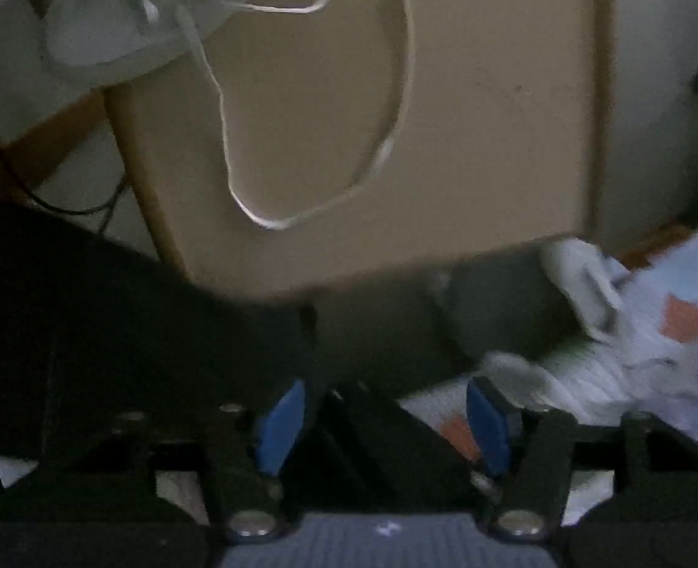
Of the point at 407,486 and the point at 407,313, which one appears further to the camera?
the point at 407,313

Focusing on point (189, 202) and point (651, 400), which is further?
point (651, 400)

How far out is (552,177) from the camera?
0.371 meters

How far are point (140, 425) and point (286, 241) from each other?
283 millimetres

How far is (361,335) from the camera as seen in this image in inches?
35.72

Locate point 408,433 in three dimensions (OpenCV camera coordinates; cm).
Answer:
(9.6, 24.8, 73.1)

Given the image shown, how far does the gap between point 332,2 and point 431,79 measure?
9.2 centimetres

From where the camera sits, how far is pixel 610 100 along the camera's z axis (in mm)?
327

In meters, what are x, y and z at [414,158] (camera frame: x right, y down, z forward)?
(0.050, -0.096, 0.343)

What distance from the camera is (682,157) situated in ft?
2.957

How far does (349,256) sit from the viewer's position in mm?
381

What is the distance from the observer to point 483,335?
2.460 ft

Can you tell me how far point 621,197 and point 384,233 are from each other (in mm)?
846

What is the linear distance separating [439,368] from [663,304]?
0.478 metres

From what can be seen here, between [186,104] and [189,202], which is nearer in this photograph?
[186,104]

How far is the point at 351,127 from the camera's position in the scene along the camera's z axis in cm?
32.1

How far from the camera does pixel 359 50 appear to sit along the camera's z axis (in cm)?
29.0

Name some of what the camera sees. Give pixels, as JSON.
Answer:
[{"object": "lace", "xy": [386, 149]}, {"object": "shoe", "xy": [109, 20]}]
